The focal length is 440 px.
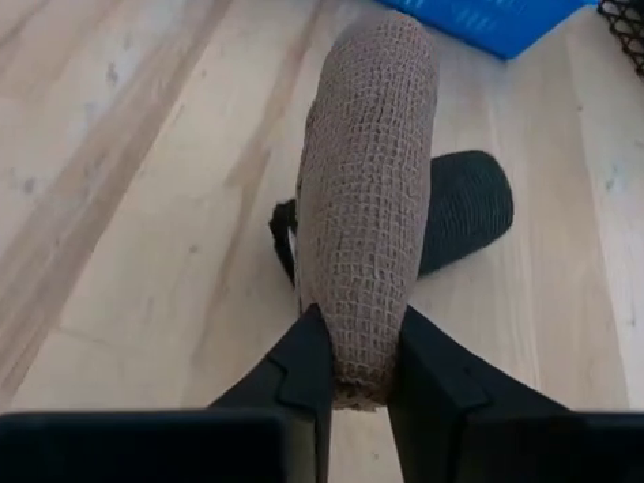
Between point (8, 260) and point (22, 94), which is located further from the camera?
point (22, 94)

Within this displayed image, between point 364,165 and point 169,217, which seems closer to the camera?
point 364,165

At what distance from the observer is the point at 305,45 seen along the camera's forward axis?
242mm

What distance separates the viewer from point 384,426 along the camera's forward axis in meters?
0.16

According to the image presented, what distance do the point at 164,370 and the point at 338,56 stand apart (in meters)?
0.11

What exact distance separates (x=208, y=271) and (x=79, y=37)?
12.6 cm

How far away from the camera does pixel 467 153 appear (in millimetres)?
197

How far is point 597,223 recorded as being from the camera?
25.3 cm

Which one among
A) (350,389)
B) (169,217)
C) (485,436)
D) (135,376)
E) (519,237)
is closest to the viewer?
(485,436)

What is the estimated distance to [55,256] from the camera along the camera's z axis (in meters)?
0.15

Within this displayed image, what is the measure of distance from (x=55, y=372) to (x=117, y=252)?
4.4 cm

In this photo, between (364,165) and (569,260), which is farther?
(569,260)

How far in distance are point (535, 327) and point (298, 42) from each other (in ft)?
0.62

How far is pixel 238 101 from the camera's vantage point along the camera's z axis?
20.8cm

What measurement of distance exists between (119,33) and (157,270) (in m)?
0.12

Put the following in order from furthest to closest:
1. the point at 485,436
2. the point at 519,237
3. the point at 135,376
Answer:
the point at 519,237 → the point at 135,376 → the point at 485,436

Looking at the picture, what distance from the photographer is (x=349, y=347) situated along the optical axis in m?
0.09

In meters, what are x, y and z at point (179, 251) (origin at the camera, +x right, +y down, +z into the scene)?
(-0.054, 0.004, 0.163)

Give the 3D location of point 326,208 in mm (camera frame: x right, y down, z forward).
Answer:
(1, -8, 105)

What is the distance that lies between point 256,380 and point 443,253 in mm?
123

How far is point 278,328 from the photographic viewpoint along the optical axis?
0.16 meters

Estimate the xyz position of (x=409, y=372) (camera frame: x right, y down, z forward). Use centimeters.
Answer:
(1.5, 2.3, 7.9)

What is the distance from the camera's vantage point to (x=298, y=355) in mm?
75
